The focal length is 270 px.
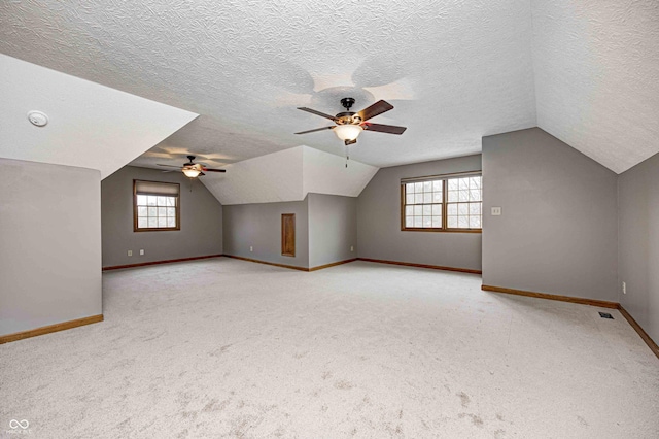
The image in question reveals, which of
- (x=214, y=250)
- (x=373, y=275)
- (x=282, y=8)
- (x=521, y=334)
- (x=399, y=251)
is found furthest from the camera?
(x=214, y=250)

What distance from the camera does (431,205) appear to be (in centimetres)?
617

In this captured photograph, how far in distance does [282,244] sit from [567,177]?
536 centimetres

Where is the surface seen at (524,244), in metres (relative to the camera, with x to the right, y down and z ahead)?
(2.83, 0.37, 3.92)

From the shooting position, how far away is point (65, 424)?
1.58 meters

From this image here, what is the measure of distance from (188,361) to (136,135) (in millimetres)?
2557

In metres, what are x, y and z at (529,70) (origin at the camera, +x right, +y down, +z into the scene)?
(1.72, -1.28, 2.32)

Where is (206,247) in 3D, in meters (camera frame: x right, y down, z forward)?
(-3.59, 0.83, 7.88)

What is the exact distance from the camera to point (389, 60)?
214 centimetres

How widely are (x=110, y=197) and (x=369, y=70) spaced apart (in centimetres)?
660

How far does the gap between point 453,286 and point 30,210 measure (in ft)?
18.4

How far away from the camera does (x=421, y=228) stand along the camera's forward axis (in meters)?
6.26

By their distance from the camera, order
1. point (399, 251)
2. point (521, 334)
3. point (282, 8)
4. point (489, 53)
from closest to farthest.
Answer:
point (282, 8)
point (489, 53)
point (521, 334)
point (399, 251)

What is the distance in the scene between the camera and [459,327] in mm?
2906

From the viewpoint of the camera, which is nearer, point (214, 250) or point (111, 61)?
point (111, 61)

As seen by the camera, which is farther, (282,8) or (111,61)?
(111,61)

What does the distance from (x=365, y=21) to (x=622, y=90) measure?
5.97ft

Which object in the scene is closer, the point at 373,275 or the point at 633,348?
the point at 633,348

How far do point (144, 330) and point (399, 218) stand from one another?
5.31 metres

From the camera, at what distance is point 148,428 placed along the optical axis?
154cm

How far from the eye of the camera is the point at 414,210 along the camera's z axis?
21.1 feet

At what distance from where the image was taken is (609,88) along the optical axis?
192 cm

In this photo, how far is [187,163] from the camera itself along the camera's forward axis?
18.0 ft
